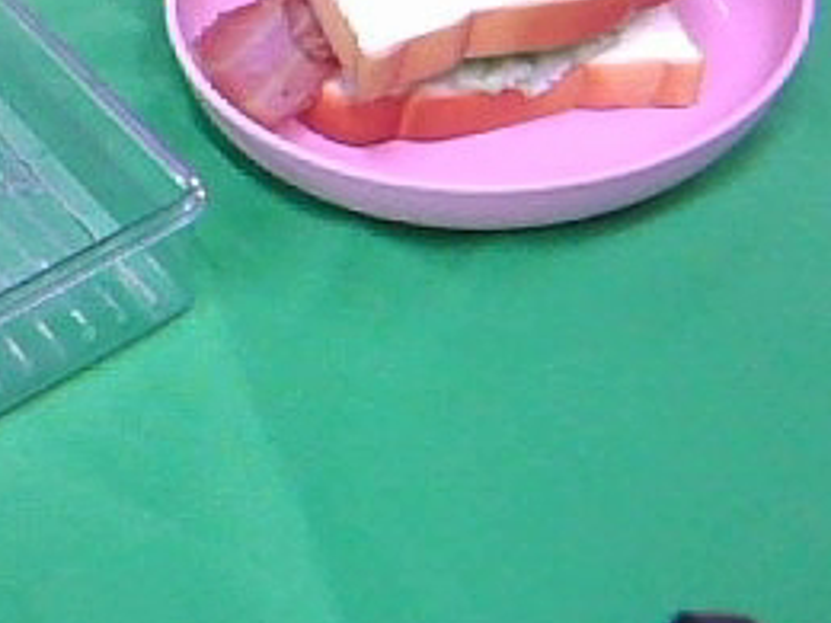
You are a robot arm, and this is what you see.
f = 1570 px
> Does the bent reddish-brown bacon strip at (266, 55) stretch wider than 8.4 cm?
No
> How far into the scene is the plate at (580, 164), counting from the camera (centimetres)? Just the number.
50.1
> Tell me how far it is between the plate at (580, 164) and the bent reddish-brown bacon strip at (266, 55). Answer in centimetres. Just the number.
10.6
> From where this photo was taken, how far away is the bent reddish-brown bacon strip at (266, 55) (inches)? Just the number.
20.0
